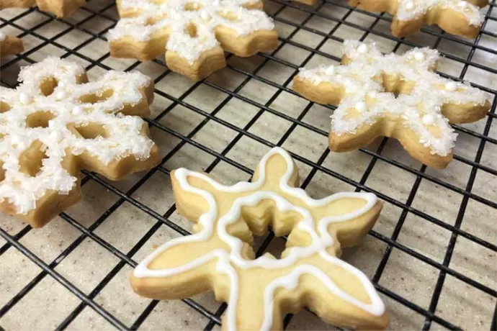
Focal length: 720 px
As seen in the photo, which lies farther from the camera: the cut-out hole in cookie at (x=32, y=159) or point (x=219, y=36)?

Point (x=219, y=36)

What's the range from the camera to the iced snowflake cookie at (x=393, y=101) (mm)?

298 mm

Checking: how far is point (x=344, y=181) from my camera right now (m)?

0.29 m

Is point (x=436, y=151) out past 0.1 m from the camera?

Yes

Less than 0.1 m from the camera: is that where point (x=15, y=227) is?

No

